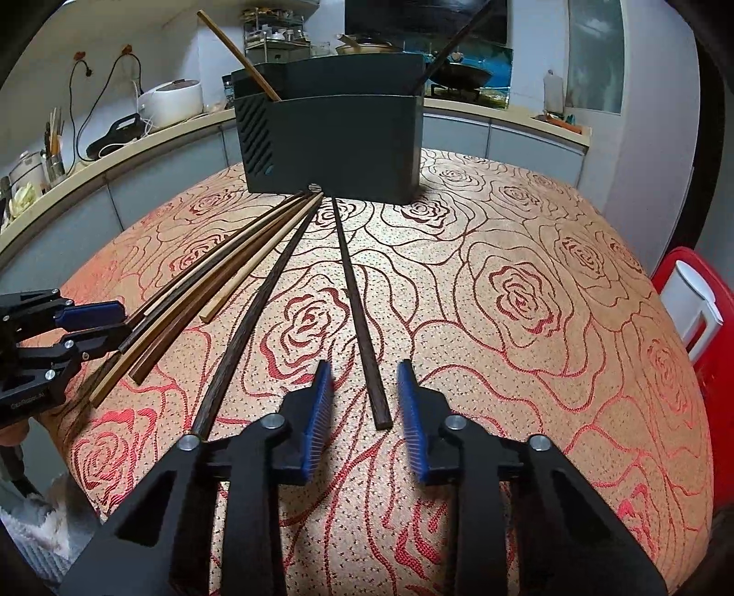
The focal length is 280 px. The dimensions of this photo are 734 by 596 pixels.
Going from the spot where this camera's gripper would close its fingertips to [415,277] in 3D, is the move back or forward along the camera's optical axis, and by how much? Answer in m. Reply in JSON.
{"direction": "forward", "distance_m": 0.058}

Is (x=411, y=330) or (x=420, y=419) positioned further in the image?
(x=411, y=330)

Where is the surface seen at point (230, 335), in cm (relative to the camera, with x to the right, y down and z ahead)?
(-7.7, 2.0, 14.9)

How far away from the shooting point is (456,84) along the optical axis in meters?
0.89

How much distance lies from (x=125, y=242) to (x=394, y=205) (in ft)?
1.08

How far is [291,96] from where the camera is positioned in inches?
10.13

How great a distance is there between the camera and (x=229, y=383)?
125 mm

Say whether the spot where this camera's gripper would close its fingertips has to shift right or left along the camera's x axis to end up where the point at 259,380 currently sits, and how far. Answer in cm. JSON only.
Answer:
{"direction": "left", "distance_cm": 5.2}

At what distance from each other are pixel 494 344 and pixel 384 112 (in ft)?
0.70

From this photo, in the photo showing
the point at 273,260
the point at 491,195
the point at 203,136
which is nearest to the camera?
the point at 273,260

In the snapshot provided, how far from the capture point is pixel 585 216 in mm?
297

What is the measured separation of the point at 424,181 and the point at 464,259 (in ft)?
0.58

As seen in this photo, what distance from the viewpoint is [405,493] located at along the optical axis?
89 mm

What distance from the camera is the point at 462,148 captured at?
893 millimetres

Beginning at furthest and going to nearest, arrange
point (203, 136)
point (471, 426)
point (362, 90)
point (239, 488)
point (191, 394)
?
1. point (203, 136)
2. point (362, 90)
3. point (191, 394)
4. point (471, 426)
5. point (239, 488)

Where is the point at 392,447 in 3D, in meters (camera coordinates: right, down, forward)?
(0.011, 0.060, 0.104)

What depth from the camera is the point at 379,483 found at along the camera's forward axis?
0.305 ft

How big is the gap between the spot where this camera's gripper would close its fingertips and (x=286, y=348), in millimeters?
46

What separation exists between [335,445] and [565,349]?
0.14 metres

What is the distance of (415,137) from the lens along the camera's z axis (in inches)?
9.39

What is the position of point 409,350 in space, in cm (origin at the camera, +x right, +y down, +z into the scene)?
(2.3, 2.5, 14.2)

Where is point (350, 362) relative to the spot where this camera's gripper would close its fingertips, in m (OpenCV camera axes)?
(-0.008, -0.006, 0.008)

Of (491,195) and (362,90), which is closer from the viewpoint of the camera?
(362,90)

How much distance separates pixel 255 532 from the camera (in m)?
0.04

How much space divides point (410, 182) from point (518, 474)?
26.4 cm

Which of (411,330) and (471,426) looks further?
(411,330)

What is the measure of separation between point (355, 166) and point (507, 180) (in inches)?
10.27
